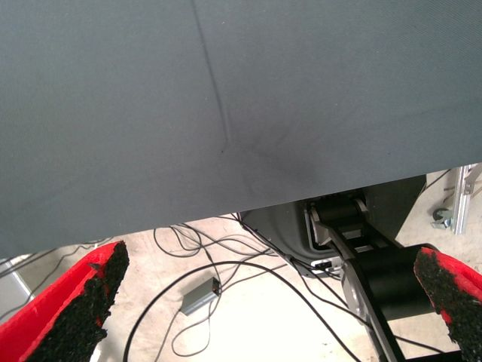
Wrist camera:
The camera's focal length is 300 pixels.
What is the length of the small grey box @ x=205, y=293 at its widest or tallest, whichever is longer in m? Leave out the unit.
0.28
